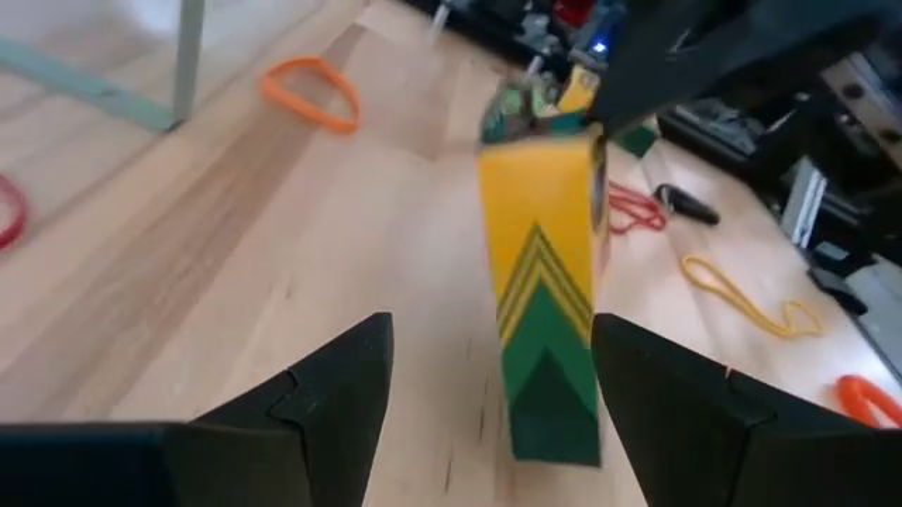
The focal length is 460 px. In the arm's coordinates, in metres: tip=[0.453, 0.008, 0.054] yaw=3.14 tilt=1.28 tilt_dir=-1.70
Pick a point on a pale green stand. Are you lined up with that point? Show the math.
Pale green stand: pixel (64, 78)
Going straight down, the gripper lands at: (418, 451)
Gap right in the image ≈ -0.165 m
Gap up in the image ≈ 0.114 m
Image right, in the arm's axes = (cos(yaw), sin(yaw)) = (cos(3.14), sin(3.14)) = (-1.000, 0.002)
Image up, in the arm's axes = (-sin(yaw), cos(yaw)) = (-0.002, -1.000)
Move = gap right · image right + gap up · image up = -0.165 · (-1.000, 0.002) + 0.114 · (-0.002, -1.000) = (0.165, -0.114) m
Target = tip + move = (0.453, 0.008) + (0.165, -0.114) = (0.618, -0.106) m
Length of the move = √(0.165² + (-0.114)²) = 0.201 m
Lined up (within 0.02 m)? 0.201 ≥ 0.02, so no
